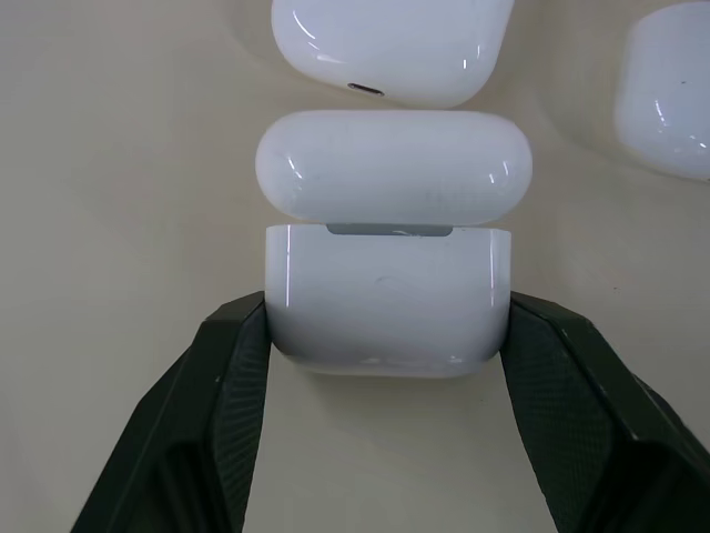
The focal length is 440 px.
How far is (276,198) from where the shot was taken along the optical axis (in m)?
0.080

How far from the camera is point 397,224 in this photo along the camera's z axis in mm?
81

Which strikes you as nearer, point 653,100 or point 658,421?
point 658,421

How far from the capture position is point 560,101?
0.358 ft

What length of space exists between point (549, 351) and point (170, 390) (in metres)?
0.060

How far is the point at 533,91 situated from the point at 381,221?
61 millimetres

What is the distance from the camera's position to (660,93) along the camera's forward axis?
101 millimetres

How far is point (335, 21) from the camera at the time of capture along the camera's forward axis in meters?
0.093

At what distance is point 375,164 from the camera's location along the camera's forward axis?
7.6 cm

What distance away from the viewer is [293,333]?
0.283ft

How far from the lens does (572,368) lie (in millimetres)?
66

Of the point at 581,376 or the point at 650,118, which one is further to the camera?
the point at 650,118

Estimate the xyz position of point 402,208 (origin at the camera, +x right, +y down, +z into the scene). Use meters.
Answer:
(0.009, -0.011, 0.078)

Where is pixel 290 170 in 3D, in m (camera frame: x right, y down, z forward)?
(-0.011, -0.017, 0.076)

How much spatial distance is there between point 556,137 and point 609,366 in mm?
67

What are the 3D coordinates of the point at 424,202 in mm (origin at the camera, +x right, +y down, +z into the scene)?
(13, -12, 77)

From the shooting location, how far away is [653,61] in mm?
99

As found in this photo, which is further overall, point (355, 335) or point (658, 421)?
point (355, 335)

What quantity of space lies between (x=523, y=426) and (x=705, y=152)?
0.078 meters

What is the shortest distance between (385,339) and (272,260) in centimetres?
2.7

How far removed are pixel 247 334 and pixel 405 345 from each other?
0.029 meters
